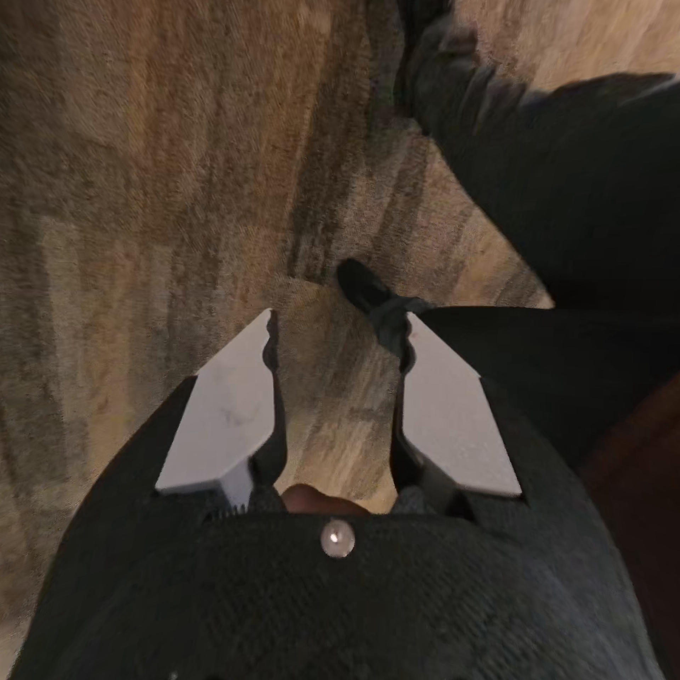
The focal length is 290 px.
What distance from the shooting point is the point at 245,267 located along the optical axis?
29.52 inches

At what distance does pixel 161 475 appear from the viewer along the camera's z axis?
6.4 cm

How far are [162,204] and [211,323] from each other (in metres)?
0.306

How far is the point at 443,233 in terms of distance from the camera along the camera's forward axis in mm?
835

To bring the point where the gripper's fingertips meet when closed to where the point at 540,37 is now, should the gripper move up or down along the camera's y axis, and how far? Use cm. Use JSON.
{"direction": "up", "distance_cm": 68.8}

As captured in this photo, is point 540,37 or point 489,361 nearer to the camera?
point 489,361

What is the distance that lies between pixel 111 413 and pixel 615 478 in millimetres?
1101

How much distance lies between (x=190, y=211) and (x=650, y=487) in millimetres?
814

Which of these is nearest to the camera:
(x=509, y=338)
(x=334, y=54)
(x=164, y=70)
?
(x=509, y=338)

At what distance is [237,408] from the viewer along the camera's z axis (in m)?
0.080

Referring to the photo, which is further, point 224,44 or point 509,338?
point 224,44

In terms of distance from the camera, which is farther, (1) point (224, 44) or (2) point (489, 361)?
(1) point (224, 44)

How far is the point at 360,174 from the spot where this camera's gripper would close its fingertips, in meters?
0.686

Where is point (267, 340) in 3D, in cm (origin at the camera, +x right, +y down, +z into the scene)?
(-2.7, 0.0, 10.8)

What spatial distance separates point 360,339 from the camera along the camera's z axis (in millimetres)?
942

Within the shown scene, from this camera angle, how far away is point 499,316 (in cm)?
33.2

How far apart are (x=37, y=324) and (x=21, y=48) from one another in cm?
54.4

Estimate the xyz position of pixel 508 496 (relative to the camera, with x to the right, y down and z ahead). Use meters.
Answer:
(0.036, 0.033, 0.060)

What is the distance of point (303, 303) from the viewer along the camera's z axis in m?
0.837

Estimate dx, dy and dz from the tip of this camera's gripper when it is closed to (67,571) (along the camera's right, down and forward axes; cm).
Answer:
(-4.7, 5.5, -10.3)

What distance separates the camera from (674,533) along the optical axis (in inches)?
5.17

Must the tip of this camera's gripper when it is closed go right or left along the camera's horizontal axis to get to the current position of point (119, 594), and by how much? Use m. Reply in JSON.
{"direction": "left", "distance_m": 0.034}

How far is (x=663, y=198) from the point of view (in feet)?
0.762

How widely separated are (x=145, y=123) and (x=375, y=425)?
111.2 centimetres

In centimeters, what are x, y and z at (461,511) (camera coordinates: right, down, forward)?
(2.6, 3.7, 6.2)

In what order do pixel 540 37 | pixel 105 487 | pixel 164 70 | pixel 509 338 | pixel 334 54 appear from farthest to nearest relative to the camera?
pixel 540 37 → pixel 334 54 → pixel 164 70 → pixel 509 338 → pixel 105 487

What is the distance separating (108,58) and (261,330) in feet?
2.497
